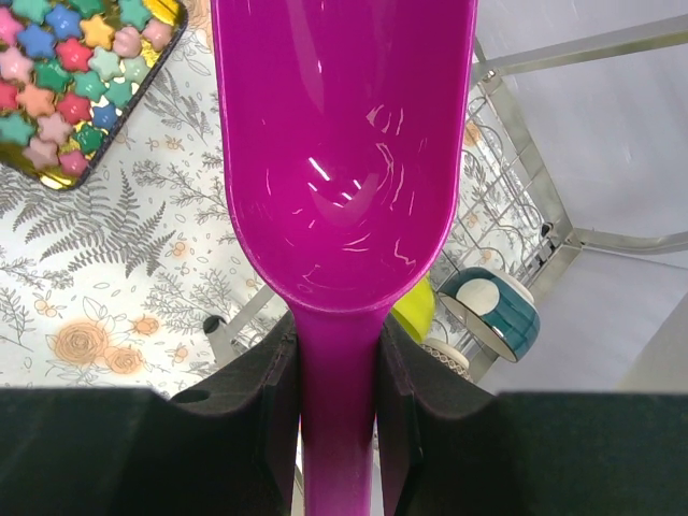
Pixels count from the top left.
**Question:** how much further back is the point at x=18, y=129 compared to the point at x=311, y=18
**Answer:** approx. 228 millimeters

**Question:** Camera-wise, the point at x=332, y=258 or the point at x=636, y=350, which is closer?
**Answer:** the point at x=332, y=258

**Question:** depth from camera for the point at x=584, y=330
**Answer:** approx. 529 millimeters

